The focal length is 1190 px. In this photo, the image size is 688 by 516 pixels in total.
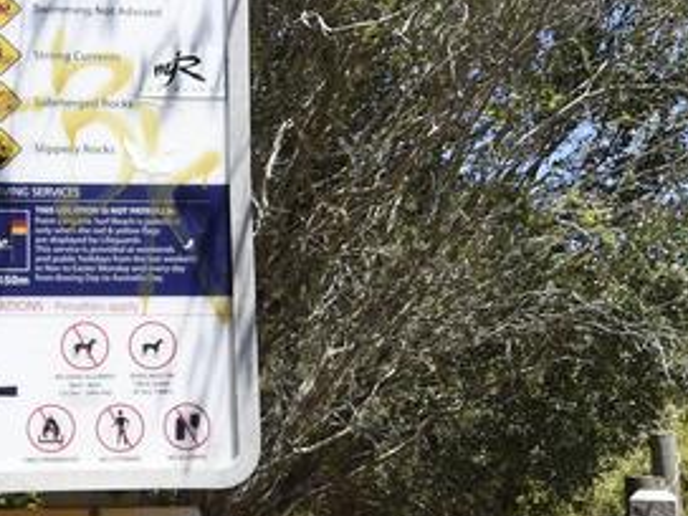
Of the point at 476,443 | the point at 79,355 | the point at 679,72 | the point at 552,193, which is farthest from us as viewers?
the point at 476,443

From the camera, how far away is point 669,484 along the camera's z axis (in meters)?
7.52

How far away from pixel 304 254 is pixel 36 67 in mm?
1648

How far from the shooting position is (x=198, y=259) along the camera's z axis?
7.25 feet

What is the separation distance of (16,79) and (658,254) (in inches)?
135

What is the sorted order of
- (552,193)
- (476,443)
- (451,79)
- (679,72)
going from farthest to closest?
(476,443), (679,72), (552,193), (451,79)

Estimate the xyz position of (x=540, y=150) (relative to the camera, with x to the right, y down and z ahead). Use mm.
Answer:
(687, -375, 4200)

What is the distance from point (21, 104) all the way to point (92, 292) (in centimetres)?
37

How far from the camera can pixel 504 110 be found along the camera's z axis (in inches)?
145

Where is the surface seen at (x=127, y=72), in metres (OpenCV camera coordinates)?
(-0.40, -0.34, 2.24)

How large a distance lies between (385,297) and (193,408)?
155 cm

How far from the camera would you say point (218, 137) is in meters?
2.26

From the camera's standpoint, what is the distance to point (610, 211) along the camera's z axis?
13.4ft

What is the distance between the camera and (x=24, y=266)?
2146 mm

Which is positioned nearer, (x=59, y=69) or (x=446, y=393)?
(x=59, y=69)

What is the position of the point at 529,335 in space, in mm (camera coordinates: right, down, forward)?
(815, 339, 5206)

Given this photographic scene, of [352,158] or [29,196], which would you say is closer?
[29,196]

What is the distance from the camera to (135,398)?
7.06 feet

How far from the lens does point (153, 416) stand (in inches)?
85.3

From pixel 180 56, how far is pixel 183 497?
1.67 m

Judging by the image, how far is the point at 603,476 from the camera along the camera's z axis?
956 cm

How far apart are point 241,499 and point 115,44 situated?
182 centimetres

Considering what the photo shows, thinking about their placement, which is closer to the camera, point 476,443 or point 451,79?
point 451,79
